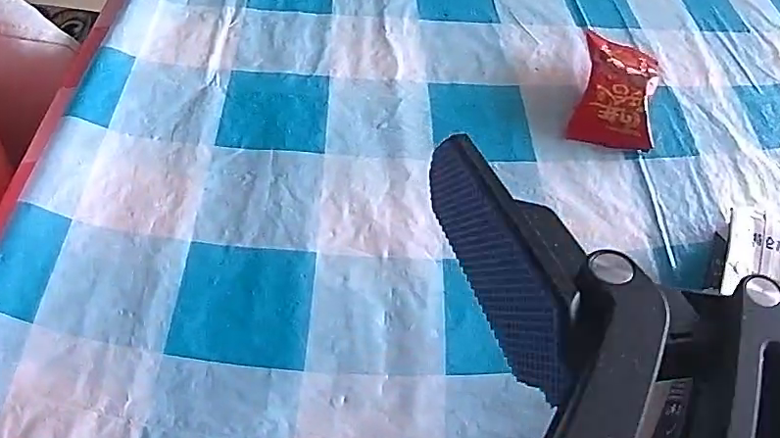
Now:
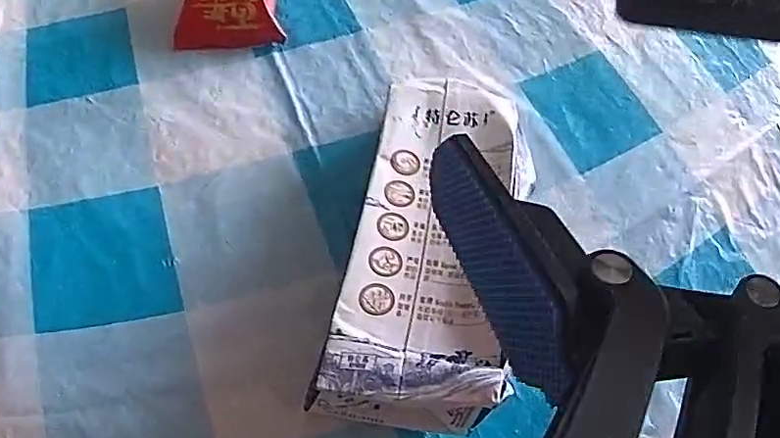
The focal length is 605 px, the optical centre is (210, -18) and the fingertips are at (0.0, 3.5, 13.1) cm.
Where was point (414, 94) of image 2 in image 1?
[746, 218]
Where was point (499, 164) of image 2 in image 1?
out of view
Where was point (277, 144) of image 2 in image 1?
[642, 239]
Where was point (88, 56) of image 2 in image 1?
[490, 124]
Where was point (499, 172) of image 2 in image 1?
out of view
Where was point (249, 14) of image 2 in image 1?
[634, 121]
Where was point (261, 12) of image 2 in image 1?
[642, 122]
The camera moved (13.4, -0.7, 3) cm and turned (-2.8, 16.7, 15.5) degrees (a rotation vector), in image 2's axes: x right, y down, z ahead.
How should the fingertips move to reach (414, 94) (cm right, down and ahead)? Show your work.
In image 1: (746, 218)
Lens distortion: too large to triangulate
Depth ≈ 23.2 cm
Right of the camera ≈ 8.3 cm
Down from the camera ≈ 4.5 cm
From the fingertips = (right, down, depth) - fingertips = (8.3, 4.5, 23.2) - (0.0, 3.5, 13.1) = (8.3, 1.0, 10.1) cm
If I closed now, would that point be between the fingertips? no
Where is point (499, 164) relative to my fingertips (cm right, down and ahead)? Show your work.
In image 1: out of view, so can't triangulate
Depth ≈ 19.4 cm
Right of the camera ≈ 10.5 cm
Down from the camera ≈ 6.6 cm
From the fingertips = (right, down, depth) - fingertips = (10.5, 6.6, 19.4) - (0.0, 3.5, 13.1) = (10.5, 3.1, 6.3) cm
If I closed now, would that point be between the fingertips? no
